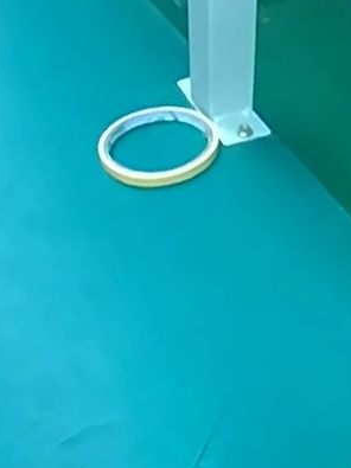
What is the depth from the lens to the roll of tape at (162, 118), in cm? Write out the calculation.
Edges: (98, 159), (218, 135)
Actual size across the line of sight ≈ 9.2 cm
Size in pixels = √((218 - 98)² + (159 - 135)²) = 122 px
Focal length ≈ 710 px
Distance from the camera = focal length × actual size / size in pixels = 710 × 9.2 / 122 = 53.5 cm
